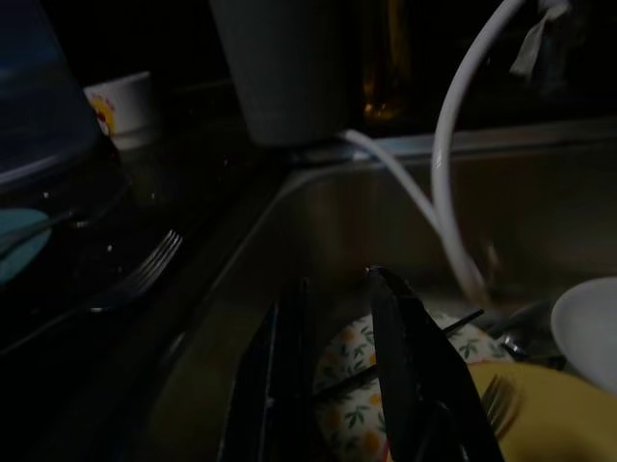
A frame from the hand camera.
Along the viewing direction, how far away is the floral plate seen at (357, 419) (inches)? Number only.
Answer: 13.0
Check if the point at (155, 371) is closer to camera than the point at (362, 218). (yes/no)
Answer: Yes.
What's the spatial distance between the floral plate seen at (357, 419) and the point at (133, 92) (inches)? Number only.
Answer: 17.3
